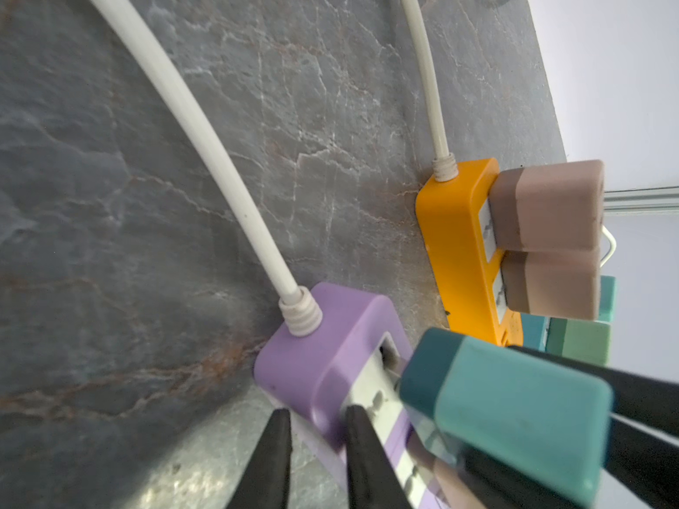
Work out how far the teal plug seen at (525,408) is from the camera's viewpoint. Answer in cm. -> roughly 7.0 centimeters
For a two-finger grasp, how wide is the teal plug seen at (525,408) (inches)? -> roughly 1.0 inches
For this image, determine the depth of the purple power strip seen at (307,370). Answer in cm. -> roughly 9.2 centimeters
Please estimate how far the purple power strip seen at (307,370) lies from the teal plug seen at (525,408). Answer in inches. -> roughly 2.2 inches
